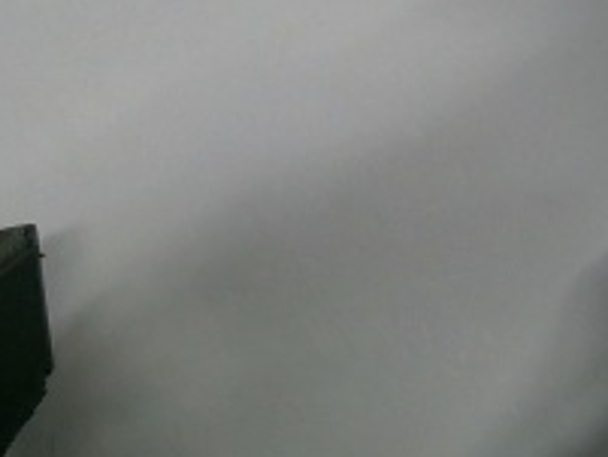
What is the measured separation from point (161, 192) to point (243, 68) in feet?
0.108

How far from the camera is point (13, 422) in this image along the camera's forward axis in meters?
0.083

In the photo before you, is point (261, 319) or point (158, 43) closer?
point (261, 319)

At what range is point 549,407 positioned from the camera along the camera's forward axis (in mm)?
93

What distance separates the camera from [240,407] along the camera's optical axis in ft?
0.305

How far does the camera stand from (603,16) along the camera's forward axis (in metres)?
0.126

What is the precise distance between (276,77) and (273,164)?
20 millimetres

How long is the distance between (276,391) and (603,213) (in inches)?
2.29

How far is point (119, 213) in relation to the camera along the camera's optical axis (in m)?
0.104

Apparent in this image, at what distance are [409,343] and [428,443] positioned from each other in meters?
0.014

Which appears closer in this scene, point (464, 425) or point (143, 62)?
point (464, 425)

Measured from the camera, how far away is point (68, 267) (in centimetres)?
9.9

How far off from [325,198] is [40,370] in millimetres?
50

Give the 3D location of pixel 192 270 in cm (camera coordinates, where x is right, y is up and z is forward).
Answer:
(-1.7, -0.6, 9.9)

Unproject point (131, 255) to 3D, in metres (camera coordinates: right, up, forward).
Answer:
(-0.026, -0.004, 0.100)

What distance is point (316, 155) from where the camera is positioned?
126 mm

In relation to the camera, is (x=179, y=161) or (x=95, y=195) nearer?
(x=95, y=195)

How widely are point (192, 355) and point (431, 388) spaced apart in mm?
34

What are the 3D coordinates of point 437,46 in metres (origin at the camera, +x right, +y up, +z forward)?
(0.027, 0.038, 0.135)

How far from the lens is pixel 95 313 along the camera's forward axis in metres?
0.097

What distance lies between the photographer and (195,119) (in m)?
0.129
